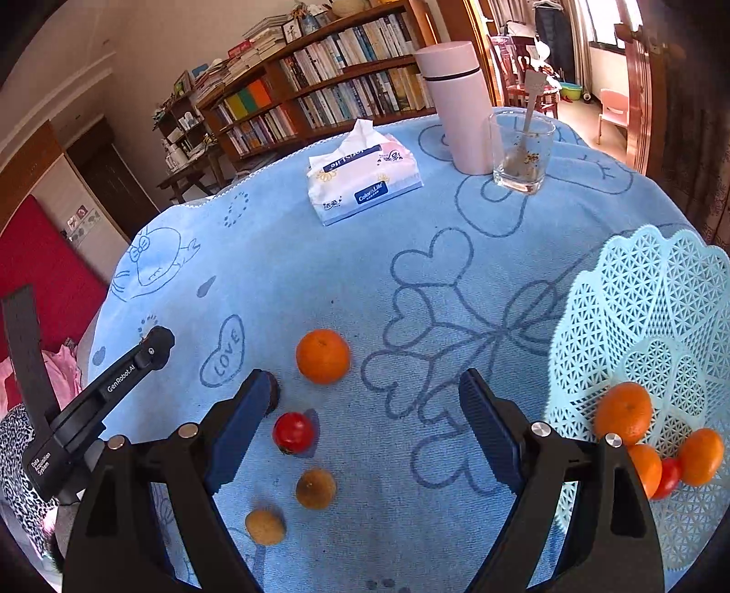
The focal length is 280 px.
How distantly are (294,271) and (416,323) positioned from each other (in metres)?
0.146

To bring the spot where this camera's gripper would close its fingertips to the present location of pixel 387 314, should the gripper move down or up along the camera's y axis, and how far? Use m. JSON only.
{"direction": "up", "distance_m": 0.024}

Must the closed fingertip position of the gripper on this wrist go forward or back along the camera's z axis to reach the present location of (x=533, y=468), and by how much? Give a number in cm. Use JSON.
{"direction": "back", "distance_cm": 7.5}

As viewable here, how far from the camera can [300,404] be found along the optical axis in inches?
7.82

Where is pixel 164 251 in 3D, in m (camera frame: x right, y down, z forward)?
(-0.349, -0.085, 0.401)

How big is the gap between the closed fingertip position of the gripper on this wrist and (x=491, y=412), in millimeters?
64

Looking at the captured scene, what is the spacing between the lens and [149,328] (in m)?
0.325

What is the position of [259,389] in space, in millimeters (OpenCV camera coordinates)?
(-41, 36, 103)

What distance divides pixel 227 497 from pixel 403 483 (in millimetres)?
143

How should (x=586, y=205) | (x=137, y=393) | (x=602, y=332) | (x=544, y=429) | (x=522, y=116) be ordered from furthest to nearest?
(x=137, y=393) > (x=522, y=116) > (x=586, y=205) > (x=602, y=332) > (x=544, y=429)

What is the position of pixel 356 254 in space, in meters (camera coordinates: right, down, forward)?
(-0.005, -0.043, 0.269)

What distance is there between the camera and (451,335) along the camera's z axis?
18.9cm

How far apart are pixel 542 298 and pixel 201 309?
35.9cm

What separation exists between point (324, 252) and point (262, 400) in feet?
0.669

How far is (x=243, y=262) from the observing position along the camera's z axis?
0.332 meters

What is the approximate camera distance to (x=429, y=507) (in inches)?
5.02

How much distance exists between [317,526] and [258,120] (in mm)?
1937

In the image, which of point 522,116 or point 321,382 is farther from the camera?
point 522,116

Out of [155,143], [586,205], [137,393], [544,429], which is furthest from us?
[155,143]

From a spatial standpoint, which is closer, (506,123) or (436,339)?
(436,339)

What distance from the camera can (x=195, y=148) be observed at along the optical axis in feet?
5.807

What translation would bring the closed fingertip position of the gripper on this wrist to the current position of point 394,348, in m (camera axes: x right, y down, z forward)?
(0.023, -0.001, 0.071)

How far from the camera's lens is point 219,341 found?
266mm

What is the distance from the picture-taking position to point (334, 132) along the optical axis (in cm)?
129.7

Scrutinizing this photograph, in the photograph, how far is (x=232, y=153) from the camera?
1739mm

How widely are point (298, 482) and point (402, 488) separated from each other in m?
0.064

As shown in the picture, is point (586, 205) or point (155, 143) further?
point (155, 143)
